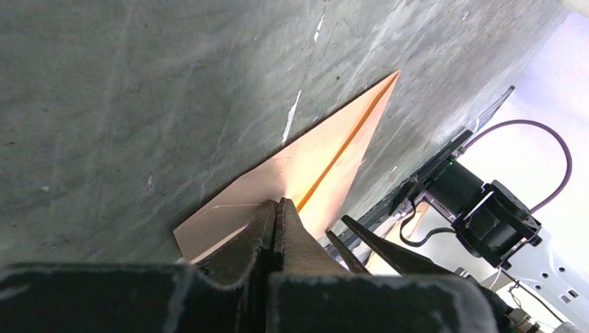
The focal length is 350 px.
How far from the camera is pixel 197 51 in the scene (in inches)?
2.69

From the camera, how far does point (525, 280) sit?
0.422 metres

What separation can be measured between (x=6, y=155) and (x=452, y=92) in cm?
28.2

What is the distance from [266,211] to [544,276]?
434mm

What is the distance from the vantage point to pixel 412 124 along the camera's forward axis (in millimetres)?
247

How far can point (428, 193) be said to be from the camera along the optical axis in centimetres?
50.1

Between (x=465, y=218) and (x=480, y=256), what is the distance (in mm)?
51

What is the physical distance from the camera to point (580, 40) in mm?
561

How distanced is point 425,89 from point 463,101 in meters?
0.160

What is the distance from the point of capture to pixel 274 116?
0.106 m

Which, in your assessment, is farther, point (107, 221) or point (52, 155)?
point (107, 221)

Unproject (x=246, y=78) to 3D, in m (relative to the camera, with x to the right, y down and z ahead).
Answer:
(-0.012, -0.021, 0.084)

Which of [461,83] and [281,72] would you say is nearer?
[281,72]

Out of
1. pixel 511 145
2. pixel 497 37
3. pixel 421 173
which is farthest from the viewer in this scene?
pixel 511 145

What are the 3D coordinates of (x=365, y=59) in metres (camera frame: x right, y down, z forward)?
(0.025, -0.038, 0.124)

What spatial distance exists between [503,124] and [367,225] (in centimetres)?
45.0

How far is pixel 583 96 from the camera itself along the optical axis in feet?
1.928

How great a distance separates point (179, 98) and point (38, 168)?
0.028 meters

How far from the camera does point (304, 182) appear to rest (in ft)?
0.536

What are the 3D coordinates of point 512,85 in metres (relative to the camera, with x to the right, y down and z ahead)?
(0.400, -0.149, 0.643)

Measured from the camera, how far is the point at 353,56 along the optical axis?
116 mm

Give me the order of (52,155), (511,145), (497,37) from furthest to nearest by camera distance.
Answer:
(511,145) > (497,37) > (52,155)

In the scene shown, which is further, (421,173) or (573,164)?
(573,164)
